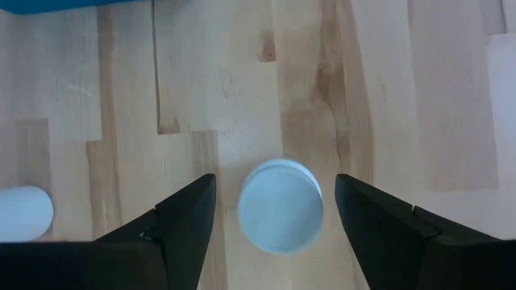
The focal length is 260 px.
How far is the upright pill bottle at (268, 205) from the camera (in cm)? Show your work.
Physical size ≈ 3.5 cm
Opposite edges: (238, 205), (322, 205)
Apparent size = 322 - 238 = 84 px
Depth = focal length × physical size / apparent size = 260 × 3.5 / 84 = 10.8 cm
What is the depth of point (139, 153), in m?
0.189
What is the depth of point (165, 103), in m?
0.188
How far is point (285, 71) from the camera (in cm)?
18.0
